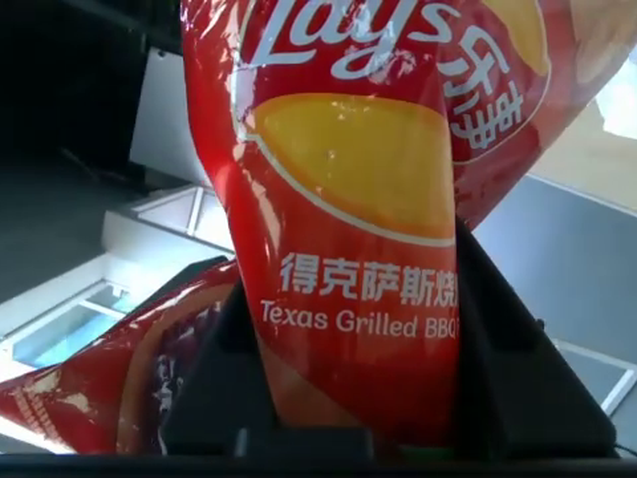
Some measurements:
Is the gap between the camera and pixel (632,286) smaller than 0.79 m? no
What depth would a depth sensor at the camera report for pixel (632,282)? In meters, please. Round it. 1.7 m
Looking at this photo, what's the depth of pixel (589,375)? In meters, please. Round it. 1.7 m
